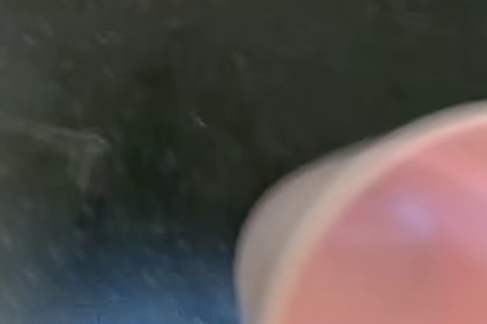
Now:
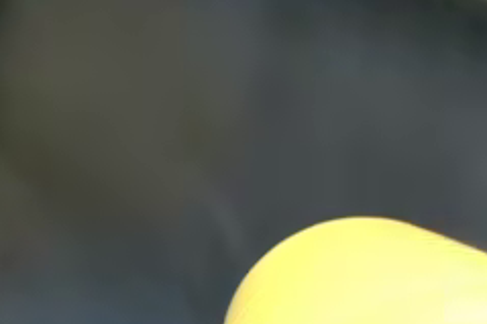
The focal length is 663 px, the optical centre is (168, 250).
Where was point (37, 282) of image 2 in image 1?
out of view
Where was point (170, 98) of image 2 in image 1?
out of view
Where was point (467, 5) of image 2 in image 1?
out of view
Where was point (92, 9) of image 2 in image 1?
out of view
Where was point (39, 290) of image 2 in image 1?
out of view
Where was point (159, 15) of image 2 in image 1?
out of view
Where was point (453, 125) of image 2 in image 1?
out of view
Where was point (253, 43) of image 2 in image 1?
out of view
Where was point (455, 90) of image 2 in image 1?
out of view
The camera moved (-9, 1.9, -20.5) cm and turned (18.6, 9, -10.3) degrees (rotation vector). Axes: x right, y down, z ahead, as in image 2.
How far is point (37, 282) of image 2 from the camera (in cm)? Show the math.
Same point in image 1: out of view, so can't triangulate
Depth: about 34.4 cm
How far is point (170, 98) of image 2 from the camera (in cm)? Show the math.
Same point in image 1: out of view, so can't triangulate
Depth: about 37.9 cm
